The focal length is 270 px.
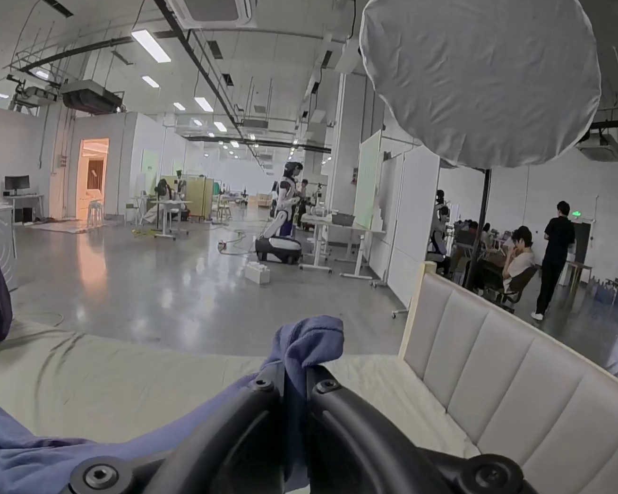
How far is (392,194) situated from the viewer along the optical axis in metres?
3.430

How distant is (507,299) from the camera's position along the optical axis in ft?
8.823

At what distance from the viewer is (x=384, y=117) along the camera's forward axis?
5.775 meters

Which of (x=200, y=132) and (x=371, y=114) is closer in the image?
(x=371, y=114)

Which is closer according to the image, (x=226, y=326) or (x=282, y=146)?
(x=226, y=326)

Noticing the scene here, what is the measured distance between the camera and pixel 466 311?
65.3cm

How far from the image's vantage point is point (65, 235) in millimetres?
3887

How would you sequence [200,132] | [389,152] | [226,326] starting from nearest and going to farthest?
1. [226,326]
2. [389,152]
3. [200,132]

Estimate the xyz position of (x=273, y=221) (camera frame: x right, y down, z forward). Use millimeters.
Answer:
(-530, -383, 4017)

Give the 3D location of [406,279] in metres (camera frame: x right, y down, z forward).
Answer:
(1.054, 0.345, 2.779)

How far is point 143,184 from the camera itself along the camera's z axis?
6.064 metres

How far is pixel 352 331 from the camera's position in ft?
7.080

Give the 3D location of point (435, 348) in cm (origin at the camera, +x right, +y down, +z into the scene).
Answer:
(40.4, 31.7, 75.1)

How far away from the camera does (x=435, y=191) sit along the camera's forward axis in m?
2.254

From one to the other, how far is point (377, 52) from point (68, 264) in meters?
4.069

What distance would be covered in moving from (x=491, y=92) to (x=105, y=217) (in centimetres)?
754.9

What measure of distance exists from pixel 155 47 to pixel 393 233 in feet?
15.332

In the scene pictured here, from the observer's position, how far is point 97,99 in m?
4.492

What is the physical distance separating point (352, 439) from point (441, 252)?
509.4 cm

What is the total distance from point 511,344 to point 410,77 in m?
0.858

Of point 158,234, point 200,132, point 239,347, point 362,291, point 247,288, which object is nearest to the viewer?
point 239,347

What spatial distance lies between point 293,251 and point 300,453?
389.6 centimetres

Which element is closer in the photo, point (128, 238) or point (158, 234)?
point (128, 238)
